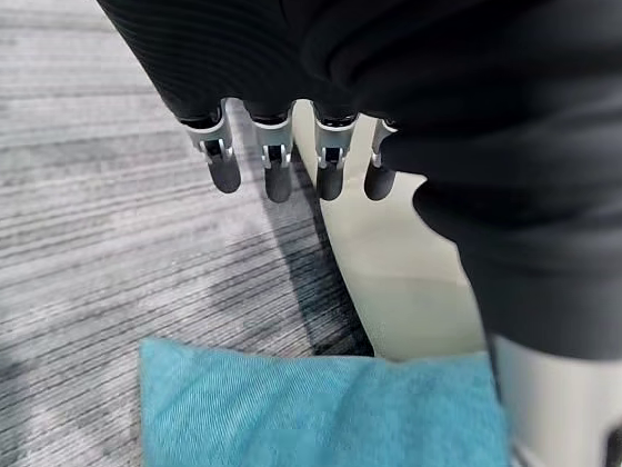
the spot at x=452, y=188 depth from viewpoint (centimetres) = 6.5
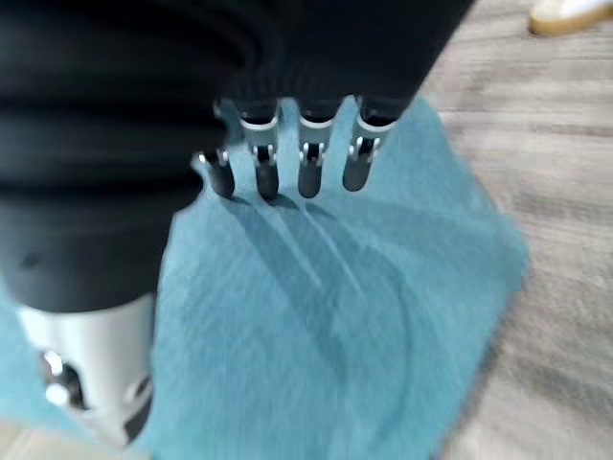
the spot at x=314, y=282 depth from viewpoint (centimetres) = 19.0
